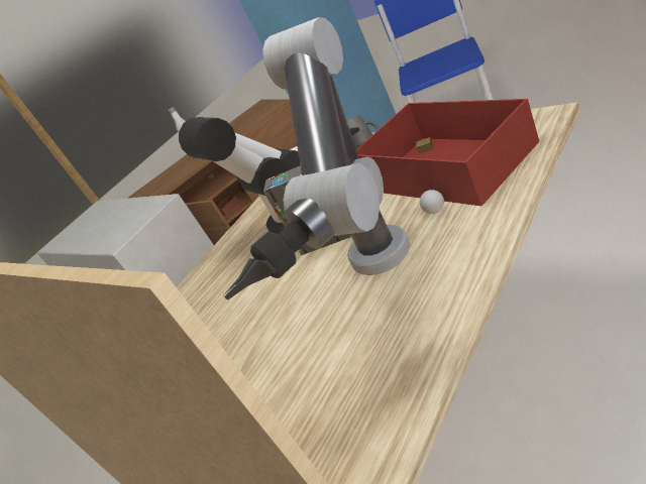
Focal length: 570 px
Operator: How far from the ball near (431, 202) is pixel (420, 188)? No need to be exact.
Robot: 0.1 m
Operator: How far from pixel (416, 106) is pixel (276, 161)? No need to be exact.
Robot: 0.4 m
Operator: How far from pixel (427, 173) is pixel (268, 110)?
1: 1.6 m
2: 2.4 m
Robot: 1: 1.6 m
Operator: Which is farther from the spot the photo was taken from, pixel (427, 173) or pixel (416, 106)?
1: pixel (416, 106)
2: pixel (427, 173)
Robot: 1: pixel (416, 106)
